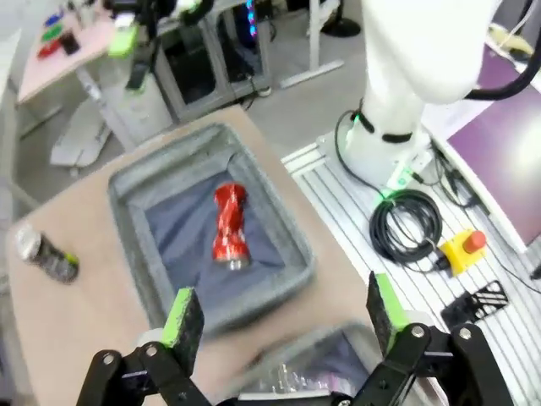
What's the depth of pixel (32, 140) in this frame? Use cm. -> 189.4 cm
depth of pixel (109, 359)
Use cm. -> 9.3 cm
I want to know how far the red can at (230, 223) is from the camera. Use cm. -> 41.8 cm
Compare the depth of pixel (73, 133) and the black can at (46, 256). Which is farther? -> pixel (73, 133)
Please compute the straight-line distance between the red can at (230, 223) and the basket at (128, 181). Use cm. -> 19.0 cm
